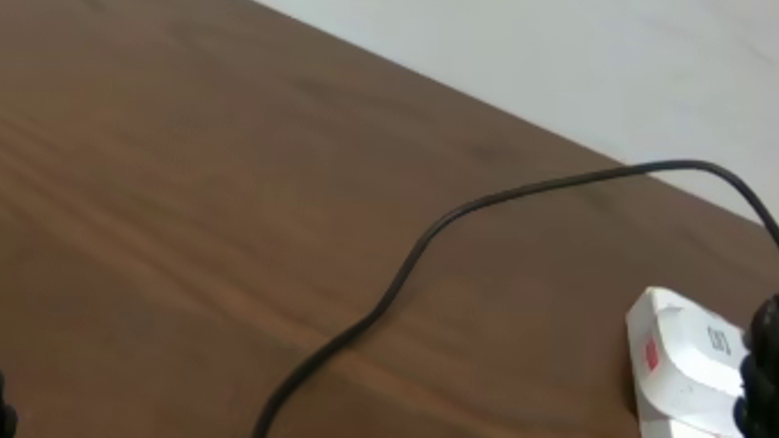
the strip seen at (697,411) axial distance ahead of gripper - 17.5 cm
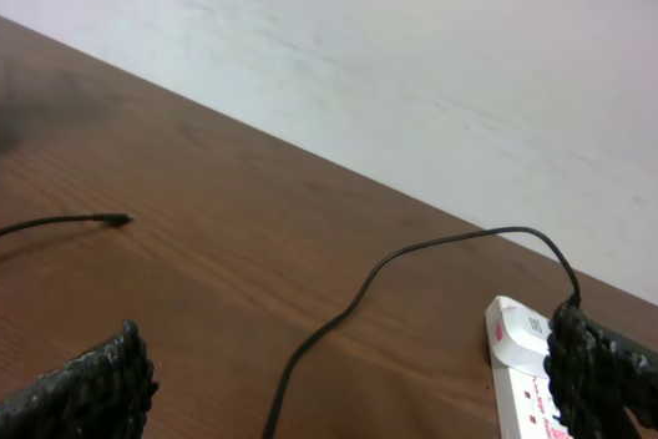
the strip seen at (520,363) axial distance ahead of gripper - 17.6 cm
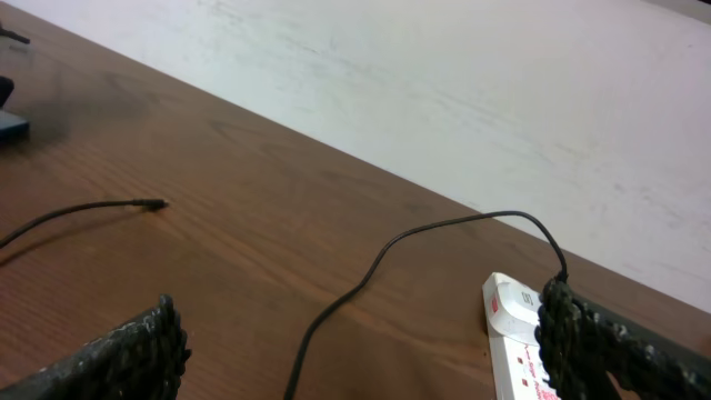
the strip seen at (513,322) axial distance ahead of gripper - 17.7 cm
